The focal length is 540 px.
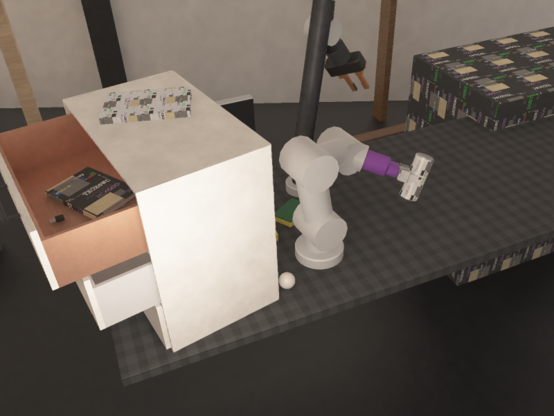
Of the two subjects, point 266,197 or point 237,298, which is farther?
point 237,298

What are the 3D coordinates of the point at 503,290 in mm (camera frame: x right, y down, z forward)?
(1041, 377, 2471)

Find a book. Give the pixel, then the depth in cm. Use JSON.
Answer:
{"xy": [91, 193], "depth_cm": 122.1}

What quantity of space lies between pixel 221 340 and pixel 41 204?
1.689 ft

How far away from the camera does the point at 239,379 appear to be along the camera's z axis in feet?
7.019

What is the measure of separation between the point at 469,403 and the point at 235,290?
1234 millimetres

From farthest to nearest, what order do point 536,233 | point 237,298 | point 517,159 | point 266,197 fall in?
point 517,159
point 536,233
point 237,298
point 266,197

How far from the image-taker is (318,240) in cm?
138.7

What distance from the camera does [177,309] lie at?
3.890 ft

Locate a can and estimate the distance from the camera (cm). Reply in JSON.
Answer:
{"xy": [419, 170], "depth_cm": 150.6}

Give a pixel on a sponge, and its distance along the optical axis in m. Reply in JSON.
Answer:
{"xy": [287, 212], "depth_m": 1.622}

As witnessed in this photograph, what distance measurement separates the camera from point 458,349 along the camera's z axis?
2.216 metres

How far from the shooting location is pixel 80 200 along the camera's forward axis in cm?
119.9

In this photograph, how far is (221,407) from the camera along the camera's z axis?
2043mm

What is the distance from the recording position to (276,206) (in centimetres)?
169.0

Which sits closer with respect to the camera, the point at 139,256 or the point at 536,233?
the point at 139,256

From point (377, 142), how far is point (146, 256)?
1039 mm

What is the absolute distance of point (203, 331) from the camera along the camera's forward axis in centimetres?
126.9

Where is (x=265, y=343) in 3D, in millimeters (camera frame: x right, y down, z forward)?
(-48, 573, 2278)

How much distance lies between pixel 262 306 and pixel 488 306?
144.7cm

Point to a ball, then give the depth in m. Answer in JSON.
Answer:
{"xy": [287, 280], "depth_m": 1.371}
